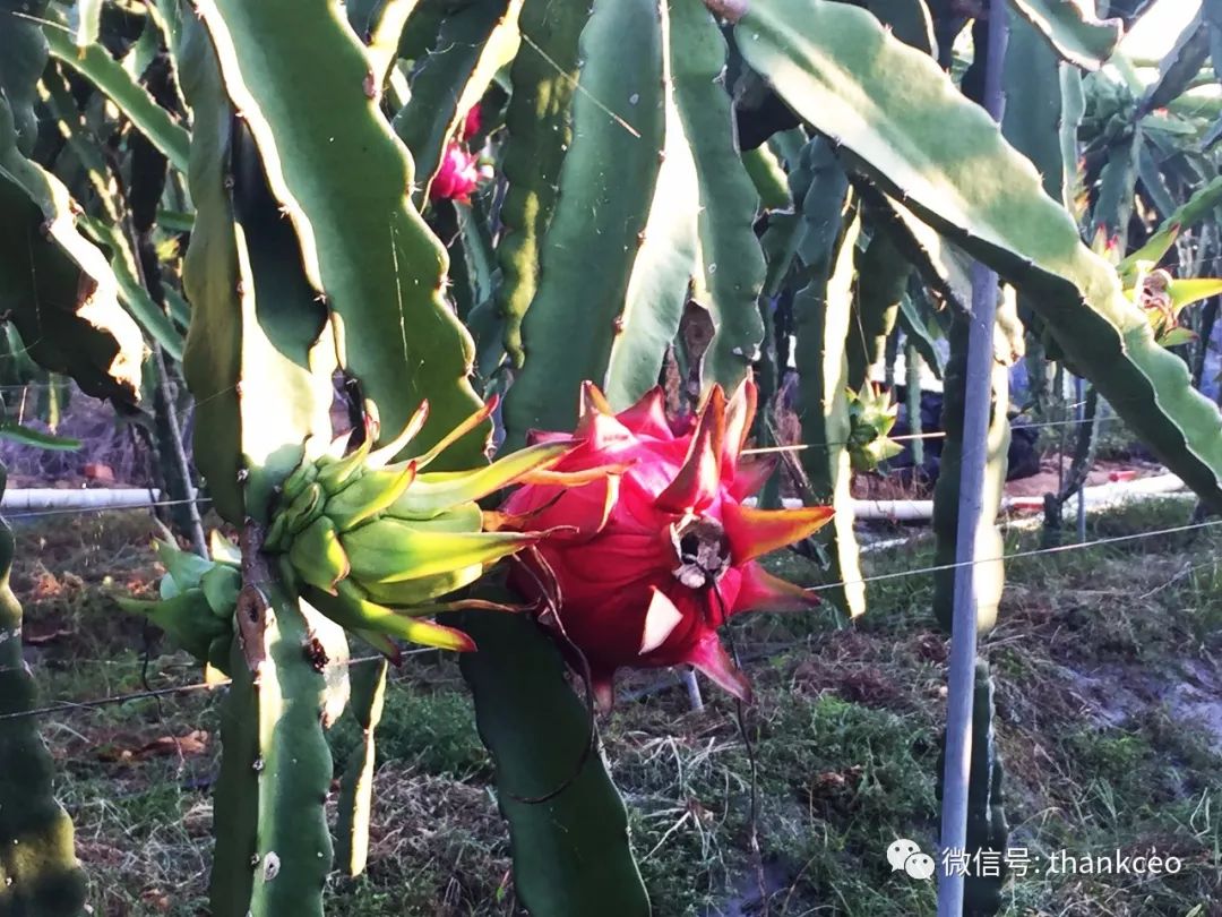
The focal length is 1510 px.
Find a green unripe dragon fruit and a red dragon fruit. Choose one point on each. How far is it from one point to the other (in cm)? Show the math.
Green unripe dragon fruit: at (398, 533), depth ≈ 55.9 cm
Red dragon fruit: at (655, 537), depth ≈ 56.8 cm
Gap across the image ≈ 9.6 cm
Depth gap = 56.8 - 55.9 = 0.9 cm
Distance = √(gap across the image² + depth gap²) = √(9.6² + 0.9²) = 9.6 cm
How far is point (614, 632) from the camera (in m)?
0.575
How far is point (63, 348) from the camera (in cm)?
66.7
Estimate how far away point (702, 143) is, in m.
0.686
